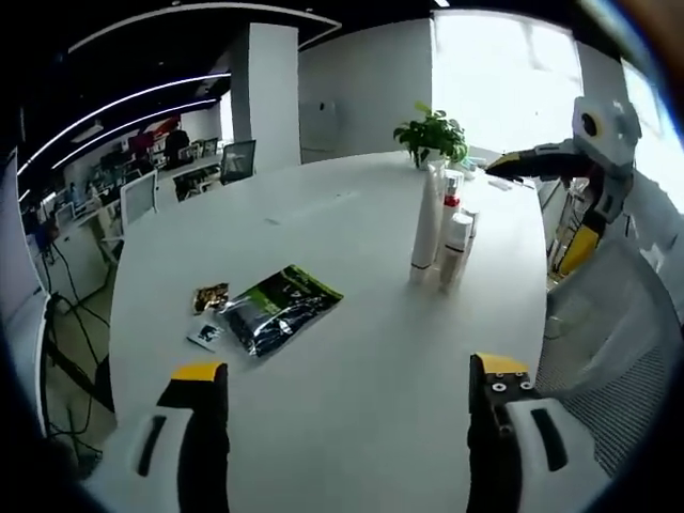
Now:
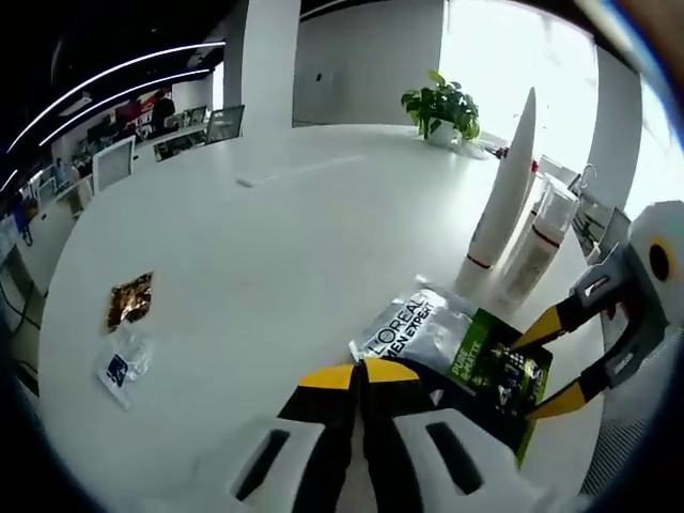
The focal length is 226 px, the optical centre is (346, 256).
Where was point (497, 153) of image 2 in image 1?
[488, 168]
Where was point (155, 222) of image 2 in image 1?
[209, 250]
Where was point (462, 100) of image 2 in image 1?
[446, 128]
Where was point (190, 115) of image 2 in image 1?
[202, 146]
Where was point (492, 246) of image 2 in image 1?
[423, 256]
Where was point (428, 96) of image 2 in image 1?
[416, 129]
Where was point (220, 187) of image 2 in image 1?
[254, 225]
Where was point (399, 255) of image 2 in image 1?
[373, 266]
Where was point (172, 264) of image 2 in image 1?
[234, 277]
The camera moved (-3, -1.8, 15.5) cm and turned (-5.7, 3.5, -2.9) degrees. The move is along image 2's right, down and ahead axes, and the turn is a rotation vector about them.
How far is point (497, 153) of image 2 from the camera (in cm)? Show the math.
Same point in image 1: (488, 168)
Lens distortion: too large to triangulate
Depth by eye ≈ 108.9 cm
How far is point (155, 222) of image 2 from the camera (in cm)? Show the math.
Same point in image 1: (209, 250)
Lens distortion: too large to triangulate
Depth by eye ≈ 25.0 cm
